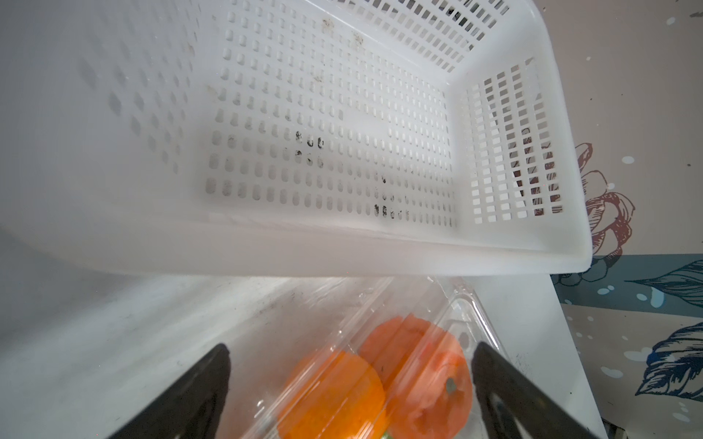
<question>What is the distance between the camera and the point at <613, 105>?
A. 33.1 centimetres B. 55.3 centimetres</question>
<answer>A</answer>
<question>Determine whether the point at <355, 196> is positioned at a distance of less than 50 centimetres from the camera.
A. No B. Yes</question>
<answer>B</answer>
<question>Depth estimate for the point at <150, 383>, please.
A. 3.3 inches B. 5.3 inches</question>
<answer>B</answer>
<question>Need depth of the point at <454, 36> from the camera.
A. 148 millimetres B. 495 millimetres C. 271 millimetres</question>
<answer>C</answer>
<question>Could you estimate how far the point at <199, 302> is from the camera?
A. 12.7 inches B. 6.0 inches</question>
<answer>B</answer>
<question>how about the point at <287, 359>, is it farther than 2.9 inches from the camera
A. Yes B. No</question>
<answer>A</answer>
